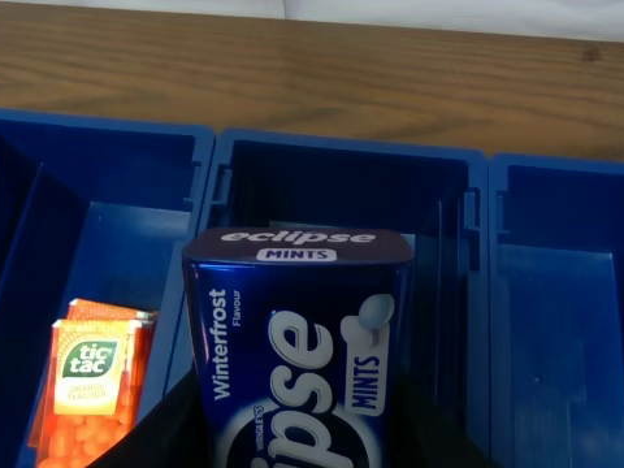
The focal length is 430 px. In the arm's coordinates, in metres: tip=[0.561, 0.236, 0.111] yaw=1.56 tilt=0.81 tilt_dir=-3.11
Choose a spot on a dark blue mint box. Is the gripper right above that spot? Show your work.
Dark blue mint box: pixel (297, 345)
Where the gripper would land: (316, 368)
Error right in the picture ≈ -0.002 m
Error up in the picture ≈ 0.003 m
Picture right, in the arm's axes = (cos(yaw), sin(yaw)) = (cos(1.56), sin(1.56)) = (0.011, 1.000)
Picture up, in the arm's axes = (-sin(yaw), cos(yaw)) = (-1.000, 0.011)
Move = error right · picture right + error up · picture up = -0.002 · (0.011, 1.000) + 0.003 · (-1.000, 0.011) = (-0.003, -0.002) m
Target = tip + move = (0.561, 0.236) + (-0.003, -0.002) = (0.558, 0.234) m
Distance to move = √((-0.003)² + (-0.002)²) = 0.004 m
Lined up (within 0.02 m)? 0.004 < 0.02, so yes
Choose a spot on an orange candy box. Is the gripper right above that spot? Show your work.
Orange candy box: pixel (96, 377)
Where the gripper would land: (316, 368)
Error right in the picture ≈ -0.089 m
Error up in the picture ≈ -0.005 m
Picture right, in the arm's axes = (cos(yaw), sin(yaw)) = (cos(1.56), sin(1.56)) = (0.011, 1.000)
Picture up, in the arm's axes = (-sin(yaw), cos(yaw)) = (-1.000, 0.011)
Move = error right · picture right + error up · picture up = -0.089 · (0.011, 1.000) + (-0.005) · (-1.000, 0.011) = (0.004, -0.089) m
Target = tip + move = (0.561, 0.236) + (0.004, -0.089) = (0.565, 0.147) m
Distance to move = √(0.004² + (-0.089)²) = 0.089 m
Lined up (within 0.02 m)? 0.089 ≥ 0.02, so no
